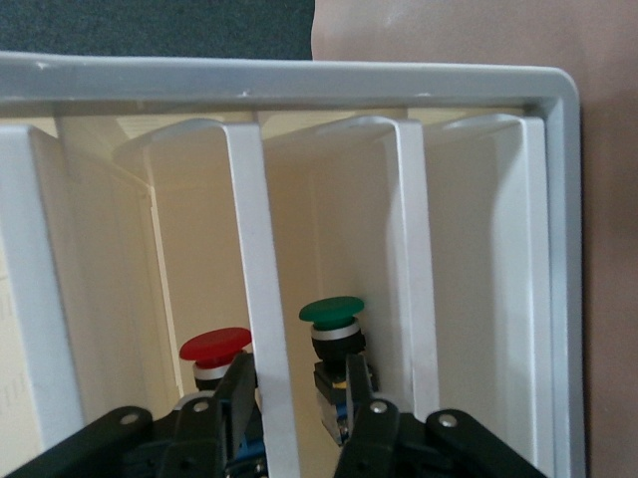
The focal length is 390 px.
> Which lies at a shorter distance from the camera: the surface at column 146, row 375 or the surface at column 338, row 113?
the surface at column 338, row 113
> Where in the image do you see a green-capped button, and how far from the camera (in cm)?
column 336, row 344, 21.9 centimeters
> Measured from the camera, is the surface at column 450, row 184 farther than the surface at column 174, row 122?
yep
